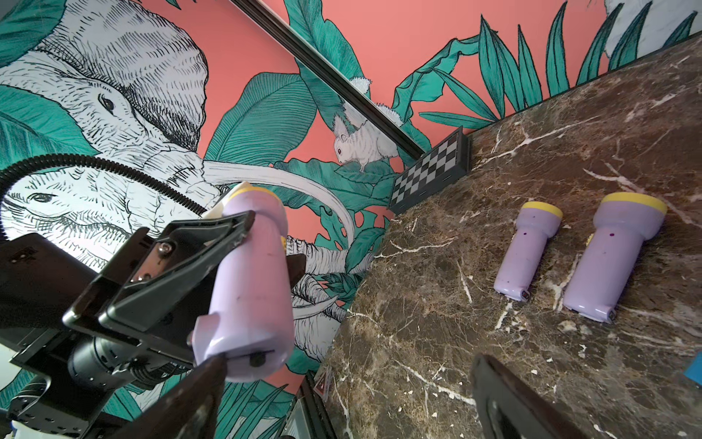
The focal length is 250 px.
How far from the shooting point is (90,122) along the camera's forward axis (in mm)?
540

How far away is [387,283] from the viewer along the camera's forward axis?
0.59 metres

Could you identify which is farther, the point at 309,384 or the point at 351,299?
the point at 351,299

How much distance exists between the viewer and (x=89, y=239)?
54.2cm

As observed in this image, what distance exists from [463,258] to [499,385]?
1.296 feet

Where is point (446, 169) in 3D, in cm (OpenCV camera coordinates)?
(22.3, -11.8, 55.7)

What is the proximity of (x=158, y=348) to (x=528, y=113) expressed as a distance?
0.64m

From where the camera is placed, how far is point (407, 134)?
0.78m

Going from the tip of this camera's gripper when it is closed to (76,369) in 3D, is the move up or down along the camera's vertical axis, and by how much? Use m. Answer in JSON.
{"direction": "down", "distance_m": 0.049}

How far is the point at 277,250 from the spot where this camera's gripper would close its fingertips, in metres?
0.07

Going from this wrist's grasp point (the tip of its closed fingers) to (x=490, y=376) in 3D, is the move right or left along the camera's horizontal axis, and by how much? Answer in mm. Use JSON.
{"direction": "right", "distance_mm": 46}

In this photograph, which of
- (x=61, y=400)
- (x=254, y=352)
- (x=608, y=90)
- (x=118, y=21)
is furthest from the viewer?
(x=118, y=21)

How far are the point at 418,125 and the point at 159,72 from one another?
2.224 feet

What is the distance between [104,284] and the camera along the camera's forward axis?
0.14 meters

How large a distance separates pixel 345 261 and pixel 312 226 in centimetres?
14.1

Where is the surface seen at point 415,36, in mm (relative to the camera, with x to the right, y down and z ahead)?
(145, -375, 522)

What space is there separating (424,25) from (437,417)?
25.34 inches

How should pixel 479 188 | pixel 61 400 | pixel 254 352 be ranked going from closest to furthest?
pixel 254 352 < pixel 61 400 < pixel 479 188

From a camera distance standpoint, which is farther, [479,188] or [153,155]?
[153,155]

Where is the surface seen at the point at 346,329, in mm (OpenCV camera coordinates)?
(-2, 253, 646)

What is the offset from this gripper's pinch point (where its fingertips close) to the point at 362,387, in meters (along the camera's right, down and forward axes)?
(0.029, 0.248, 0.391)

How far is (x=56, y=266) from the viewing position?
0.17 m

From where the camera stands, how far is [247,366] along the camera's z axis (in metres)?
0.10

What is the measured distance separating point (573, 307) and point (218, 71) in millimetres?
817

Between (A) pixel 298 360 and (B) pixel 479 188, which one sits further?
(A) pixel 298 360

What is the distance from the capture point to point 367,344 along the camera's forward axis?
1.775 ft

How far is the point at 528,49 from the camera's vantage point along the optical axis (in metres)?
0.44
